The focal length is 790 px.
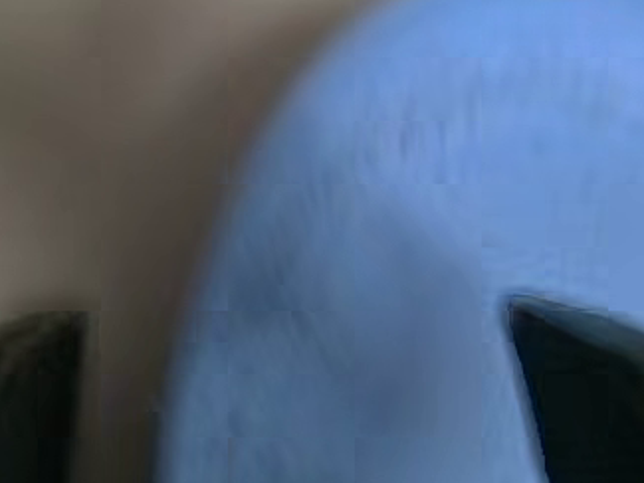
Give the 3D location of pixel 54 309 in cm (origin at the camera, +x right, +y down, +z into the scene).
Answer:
(-3.5, 0.9, 9.8)

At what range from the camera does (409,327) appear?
0.12 meters

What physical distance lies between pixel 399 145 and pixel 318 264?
26 mm

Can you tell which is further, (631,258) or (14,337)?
(631,258)

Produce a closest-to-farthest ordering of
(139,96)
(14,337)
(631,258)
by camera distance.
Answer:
1. (14,337)
2. (139,96)
3. (631,258)

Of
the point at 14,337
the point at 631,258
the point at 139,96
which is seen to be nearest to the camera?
the point at 14,337

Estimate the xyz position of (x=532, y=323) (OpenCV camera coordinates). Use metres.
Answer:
(0.025, 0.010, 0.098)

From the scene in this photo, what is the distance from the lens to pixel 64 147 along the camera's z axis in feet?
0.34

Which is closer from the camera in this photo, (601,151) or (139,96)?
(139,96)

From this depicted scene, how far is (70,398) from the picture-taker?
85mm

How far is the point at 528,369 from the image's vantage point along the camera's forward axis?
0.10 metres

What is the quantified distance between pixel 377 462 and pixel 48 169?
61mm

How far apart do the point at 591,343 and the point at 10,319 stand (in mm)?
68

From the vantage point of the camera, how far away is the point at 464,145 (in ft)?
0.45

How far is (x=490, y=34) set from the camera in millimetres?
146

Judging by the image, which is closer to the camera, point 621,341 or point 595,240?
point 621,341

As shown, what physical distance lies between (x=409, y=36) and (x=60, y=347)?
0.08 metres

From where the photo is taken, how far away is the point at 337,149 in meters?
0.12

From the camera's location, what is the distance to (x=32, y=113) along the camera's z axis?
10.4cm

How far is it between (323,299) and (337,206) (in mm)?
15

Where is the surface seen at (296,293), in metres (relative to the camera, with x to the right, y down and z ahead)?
(-0.004, 0.008, 0.112)

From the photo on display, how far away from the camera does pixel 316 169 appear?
4.79 inches

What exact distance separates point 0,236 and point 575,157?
10.9 cm
